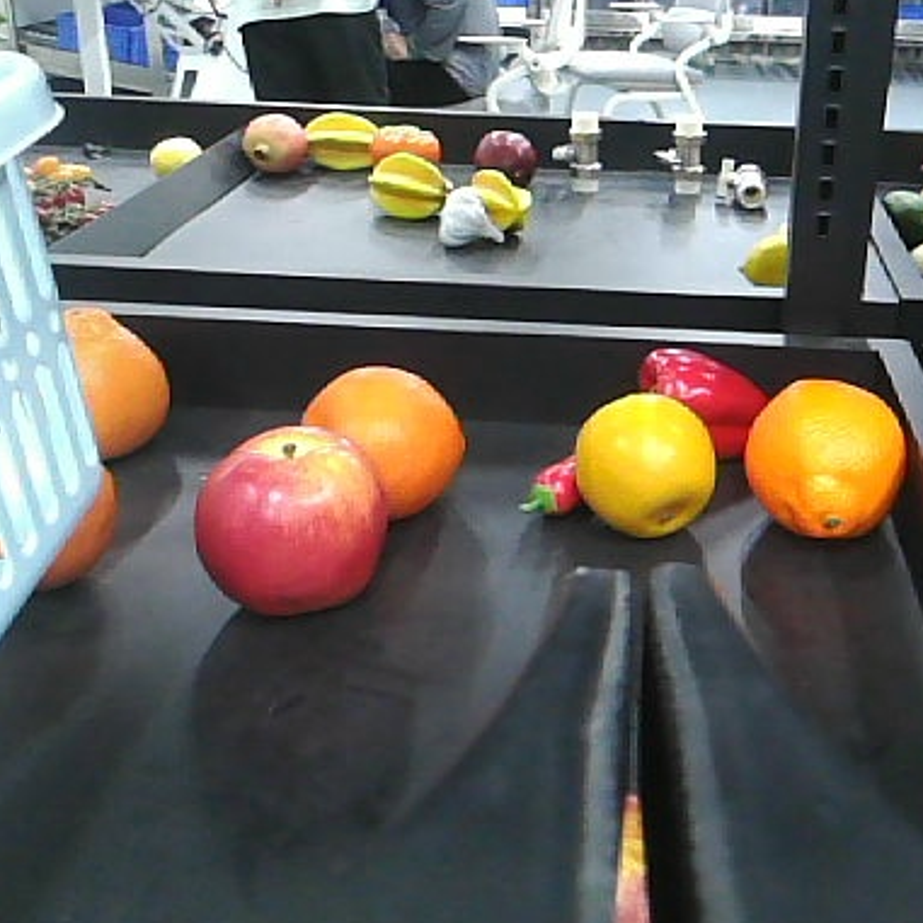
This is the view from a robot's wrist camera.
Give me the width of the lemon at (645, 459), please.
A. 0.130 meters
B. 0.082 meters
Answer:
B
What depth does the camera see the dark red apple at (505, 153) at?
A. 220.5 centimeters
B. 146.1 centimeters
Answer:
B
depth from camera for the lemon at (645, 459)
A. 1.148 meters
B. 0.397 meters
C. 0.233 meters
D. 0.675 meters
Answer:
D
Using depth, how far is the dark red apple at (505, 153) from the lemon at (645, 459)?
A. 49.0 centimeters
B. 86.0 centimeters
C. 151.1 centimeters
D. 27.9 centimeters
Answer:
B
